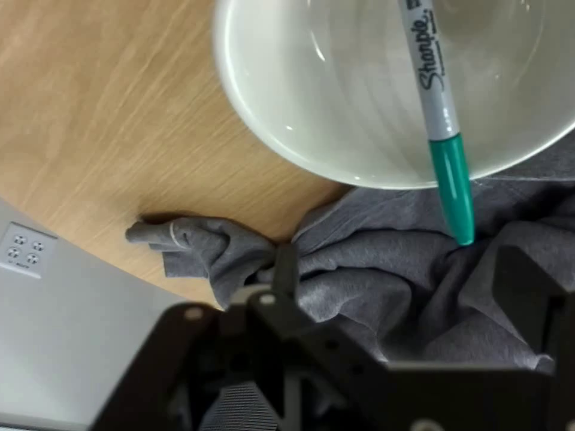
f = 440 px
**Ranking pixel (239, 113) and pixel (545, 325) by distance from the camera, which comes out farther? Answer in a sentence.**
Between pixel (545, 325) and pixel (239, 113), the one that lies farther from the camera is pixel (239, 113).

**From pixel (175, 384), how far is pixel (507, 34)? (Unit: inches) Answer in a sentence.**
A string stretched from pixel (175, 384) to pixel (507, 34) would measure 6.7 inches.

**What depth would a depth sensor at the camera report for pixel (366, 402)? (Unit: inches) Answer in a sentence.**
The depth of pixel (366, 402) is 2.9 inches.

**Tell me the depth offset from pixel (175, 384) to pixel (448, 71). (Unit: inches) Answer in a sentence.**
Measured from the camera, pixel (448, 71) sits behind pixel (175, 384) by 3.7 inches.

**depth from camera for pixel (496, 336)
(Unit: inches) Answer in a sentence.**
From the look of it, pixel (496, 336) is 11.0 inches from the camera.

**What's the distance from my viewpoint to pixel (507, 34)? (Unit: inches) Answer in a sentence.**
The depth of pixel (507, 34) is 6.6 inches.

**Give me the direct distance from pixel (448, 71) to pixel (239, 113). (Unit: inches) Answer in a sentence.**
The Euclidean distance from pixel (448, 71) to pixel (239, 113) measures 3.6 inches.

